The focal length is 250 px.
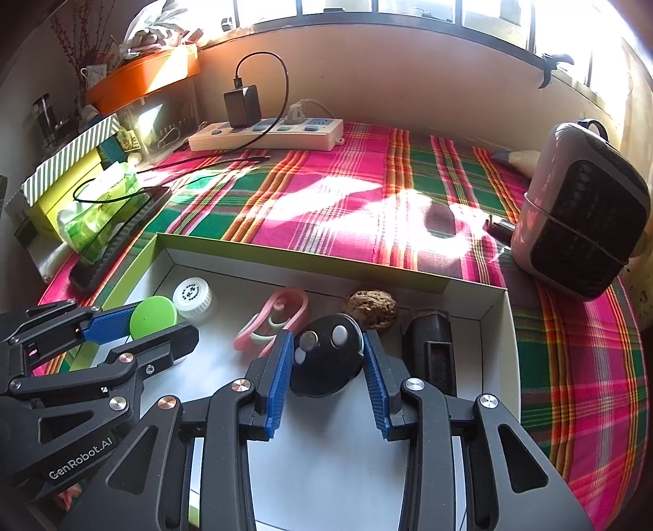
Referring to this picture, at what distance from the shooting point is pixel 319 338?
0.114 metres

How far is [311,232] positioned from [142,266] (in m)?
0.136

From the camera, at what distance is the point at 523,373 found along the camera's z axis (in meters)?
0.116

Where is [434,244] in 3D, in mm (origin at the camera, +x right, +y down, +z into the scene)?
(89, -24, 188)

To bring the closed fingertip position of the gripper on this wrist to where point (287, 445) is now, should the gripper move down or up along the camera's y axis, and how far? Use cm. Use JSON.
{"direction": "down", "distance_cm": 5.0}

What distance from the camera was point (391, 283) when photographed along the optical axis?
0.444 ft

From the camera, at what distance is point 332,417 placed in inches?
4.48

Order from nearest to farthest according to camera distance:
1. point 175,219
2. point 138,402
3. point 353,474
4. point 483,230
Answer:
point 138,402
point 353,474
point 483,230
point 175,219

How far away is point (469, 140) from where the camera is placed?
1.135ft

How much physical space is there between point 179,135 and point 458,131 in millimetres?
557

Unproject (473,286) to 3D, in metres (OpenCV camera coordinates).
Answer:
(0.082, 0.007, 0.121)

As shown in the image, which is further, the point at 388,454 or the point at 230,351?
the point at 230,351

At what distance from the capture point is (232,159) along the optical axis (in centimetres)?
30.9

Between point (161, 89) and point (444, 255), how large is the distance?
546 millimetres

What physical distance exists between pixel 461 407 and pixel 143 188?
393mm

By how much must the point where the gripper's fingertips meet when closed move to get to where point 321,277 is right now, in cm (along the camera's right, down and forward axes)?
(-0.3, -3.5, 1.8)

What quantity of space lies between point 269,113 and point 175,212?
1.074ft

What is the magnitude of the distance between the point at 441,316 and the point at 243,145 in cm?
33.8

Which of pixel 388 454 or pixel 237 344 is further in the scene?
pixel 237 344

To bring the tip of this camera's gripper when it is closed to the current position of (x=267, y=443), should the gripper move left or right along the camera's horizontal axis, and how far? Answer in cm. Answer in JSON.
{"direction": "left", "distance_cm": 3.0}

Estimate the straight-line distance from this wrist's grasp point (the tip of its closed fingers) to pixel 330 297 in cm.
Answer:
3.6

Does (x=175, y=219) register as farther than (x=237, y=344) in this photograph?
Yes

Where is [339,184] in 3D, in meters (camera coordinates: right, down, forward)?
(0.015, -0.090, 0.242)

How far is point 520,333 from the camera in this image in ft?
0.439

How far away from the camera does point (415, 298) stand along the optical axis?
0.453ft

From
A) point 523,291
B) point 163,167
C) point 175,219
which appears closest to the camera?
point 523,291

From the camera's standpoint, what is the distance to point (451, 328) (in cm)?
14.0
